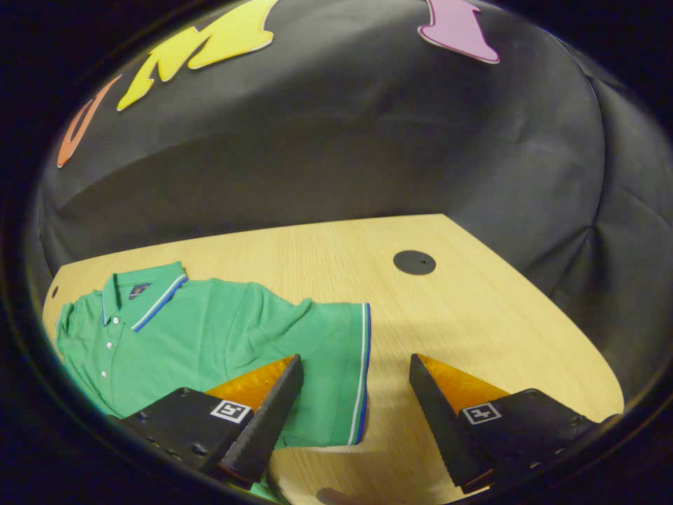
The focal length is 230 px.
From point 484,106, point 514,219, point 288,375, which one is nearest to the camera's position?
point 288,375

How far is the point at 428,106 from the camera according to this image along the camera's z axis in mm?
244

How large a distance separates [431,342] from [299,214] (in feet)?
0.966

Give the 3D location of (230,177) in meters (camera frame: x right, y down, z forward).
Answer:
(-0.169, -0.132, 0.305)

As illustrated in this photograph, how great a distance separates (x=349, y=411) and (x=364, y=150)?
34.7 centimetres

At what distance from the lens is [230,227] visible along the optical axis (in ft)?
1.199

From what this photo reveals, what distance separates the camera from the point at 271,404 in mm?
80

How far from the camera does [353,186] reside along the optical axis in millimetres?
343

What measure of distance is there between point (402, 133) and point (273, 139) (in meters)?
0.187

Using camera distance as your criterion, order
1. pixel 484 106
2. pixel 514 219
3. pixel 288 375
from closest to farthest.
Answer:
1. pixel 288 375
2. pixel 484 106
3. pixel 514 219

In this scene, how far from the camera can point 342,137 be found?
28.3cm

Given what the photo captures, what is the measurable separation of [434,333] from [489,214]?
32.1 cm

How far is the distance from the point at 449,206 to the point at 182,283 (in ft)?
1.474

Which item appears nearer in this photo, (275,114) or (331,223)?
(275,114)

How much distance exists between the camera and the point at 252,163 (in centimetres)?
29.6

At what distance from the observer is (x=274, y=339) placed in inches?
6.84

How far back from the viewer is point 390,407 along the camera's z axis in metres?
0.120

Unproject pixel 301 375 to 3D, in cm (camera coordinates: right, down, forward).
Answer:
(-2.7, 9.8, 13.5)

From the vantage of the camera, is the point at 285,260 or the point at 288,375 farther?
the point at 285,260

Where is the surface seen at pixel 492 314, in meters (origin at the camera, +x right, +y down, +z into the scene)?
(0.162, 0.074, 0.185)

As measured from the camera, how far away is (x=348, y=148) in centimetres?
29.6

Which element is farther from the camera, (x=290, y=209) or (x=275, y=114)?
(x=290, y=209)

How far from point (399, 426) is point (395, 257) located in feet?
0.718
